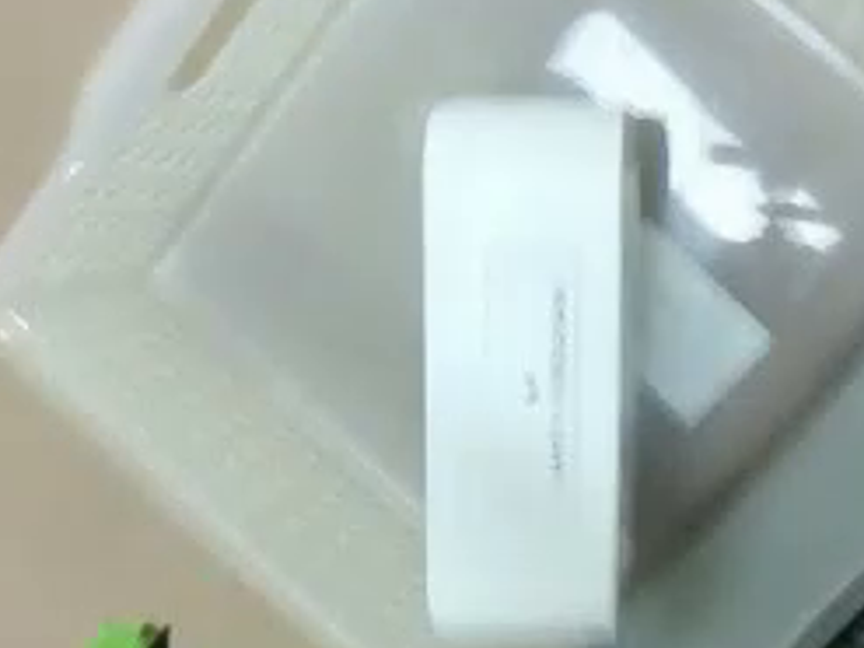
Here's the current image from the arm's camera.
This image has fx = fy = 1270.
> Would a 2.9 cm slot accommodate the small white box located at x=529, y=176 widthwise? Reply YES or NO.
NO
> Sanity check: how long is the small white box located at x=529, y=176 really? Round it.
13 cm
